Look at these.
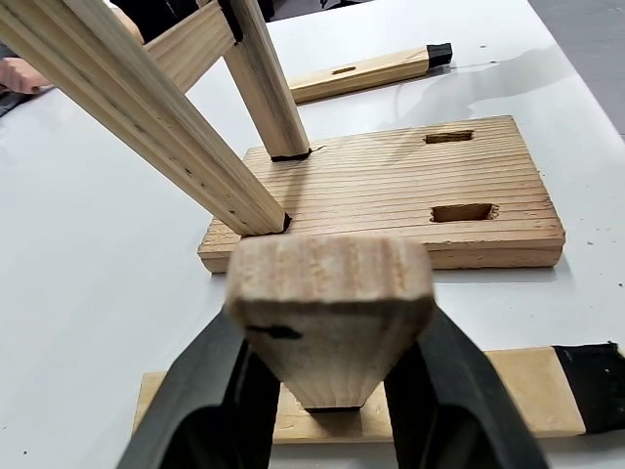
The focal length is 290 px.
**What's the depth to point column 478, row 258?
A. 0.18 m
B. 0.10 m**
A

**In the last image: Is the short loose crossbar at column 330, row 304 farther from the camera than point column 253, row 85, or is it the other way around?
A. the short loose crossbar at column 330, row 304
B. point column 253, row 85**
B

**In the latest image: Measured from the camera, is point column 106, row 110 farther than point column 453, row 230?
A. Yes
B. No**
B

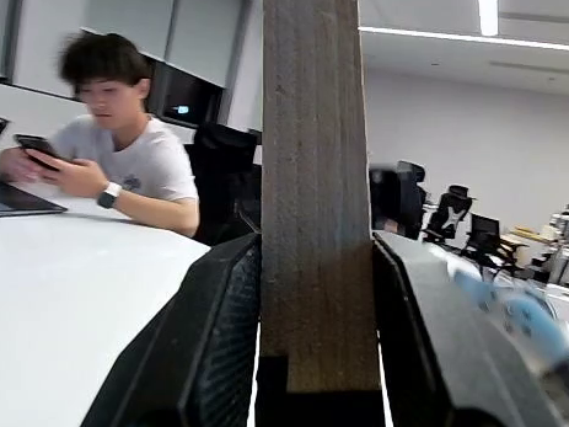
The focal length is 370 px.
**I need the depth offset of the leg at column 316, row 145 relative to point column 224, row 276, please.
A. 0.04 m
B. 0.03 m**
B

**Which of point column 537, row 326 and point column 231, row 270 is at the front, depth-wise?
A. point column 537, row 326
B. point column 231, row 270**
B

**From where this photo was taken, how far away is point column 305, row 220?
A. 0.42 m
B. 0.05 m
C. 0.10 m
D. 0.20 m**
C

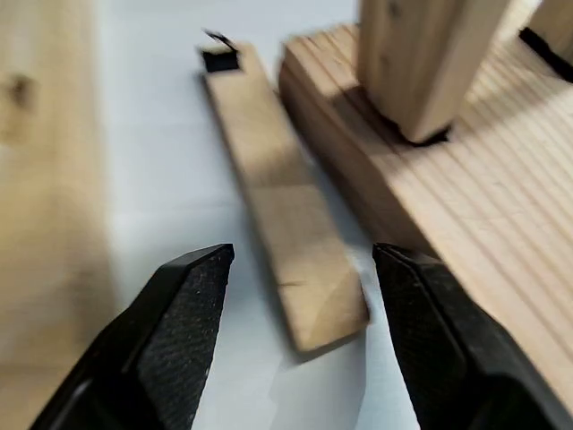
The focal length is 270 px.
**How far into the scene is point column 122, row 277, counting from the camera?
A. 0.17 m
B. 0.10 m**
B

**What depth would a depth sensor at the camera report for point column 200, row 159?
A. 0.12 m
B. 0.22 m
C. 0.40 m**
A

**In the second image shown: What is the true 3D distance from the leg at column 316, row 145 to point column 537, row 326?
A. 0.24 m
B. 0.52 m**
A

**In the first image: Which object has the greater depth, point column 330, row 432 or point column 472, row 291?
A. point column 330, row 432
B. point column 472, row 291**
B

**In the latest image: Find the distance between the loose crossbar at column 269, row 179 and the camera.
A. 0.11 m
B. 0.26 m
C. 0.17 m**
A

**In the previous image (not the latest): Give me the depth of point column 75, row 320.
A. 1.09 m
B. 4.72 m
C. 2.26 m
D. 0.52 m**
D

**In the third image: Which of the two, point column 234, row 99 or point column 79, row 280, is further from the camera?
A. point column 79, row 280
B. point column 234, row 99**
B

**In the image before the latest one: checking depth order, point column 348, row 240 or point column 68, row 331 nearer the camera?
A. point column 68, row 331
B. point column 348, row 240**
B

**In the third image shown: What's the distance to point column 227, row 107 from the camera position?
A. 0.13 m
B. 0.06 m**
A

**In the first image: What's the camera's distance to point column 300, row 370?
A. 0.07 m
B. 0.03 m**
A

